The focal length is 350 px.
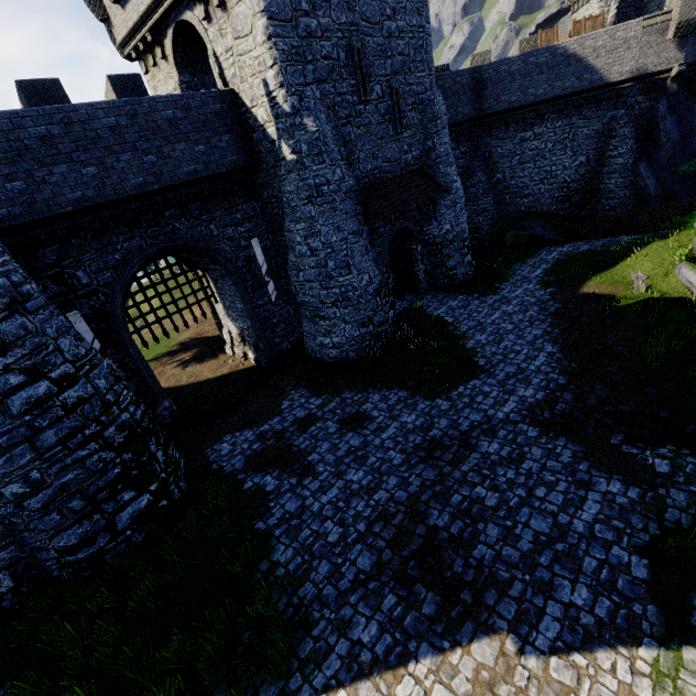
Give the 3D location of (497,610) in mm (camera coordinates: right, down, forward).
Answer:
(2747, 4825, 6484)

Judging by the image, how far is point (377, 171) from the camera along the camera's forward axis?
51.4ft

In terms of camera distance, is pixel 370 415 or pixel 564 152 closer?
pixel 370 415

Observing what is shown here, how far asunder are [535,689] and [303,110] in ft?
52.2

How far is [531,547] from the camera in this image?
23.8 ft

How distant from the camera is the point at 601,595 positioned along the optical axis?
6.32 m

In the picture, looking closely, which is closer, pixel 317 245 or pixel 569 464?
pixel 569 464

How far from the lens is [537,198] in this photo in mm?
24269

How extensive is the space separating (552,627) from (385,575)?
3.11 metres

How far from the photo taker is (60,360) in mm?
8586

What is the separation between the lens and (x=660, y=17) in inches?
723

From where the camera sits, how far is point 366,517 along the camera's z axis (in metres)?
8.97

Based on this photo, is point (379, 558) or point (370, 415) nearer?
point (379, 558)

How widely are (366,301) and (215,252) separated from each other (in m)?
6.47

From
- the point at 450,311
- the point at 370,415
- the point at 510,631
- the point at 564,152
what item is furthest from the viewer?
the point at 564,152

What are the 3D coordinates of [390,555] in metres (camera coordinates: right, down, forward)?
(0.96, 4.68, 7.96)

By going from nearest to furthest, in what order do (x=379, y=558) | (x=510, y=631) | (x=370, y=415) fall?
1. (x=510, y=631)
2. (x=379, y=558)
3. (x=370, y=415)

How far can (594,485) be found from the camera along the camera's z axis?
26.7 feet

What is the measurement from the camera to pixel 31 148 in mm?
9696

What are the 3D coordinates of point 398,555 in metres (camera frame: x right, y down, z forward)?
(1.13, 4.65, 7.90)

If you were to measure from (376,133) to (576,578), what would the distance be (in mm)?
16330

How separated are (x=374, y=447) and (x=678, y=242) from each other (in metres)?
16.4

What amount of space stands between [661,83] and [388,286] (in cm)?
2003
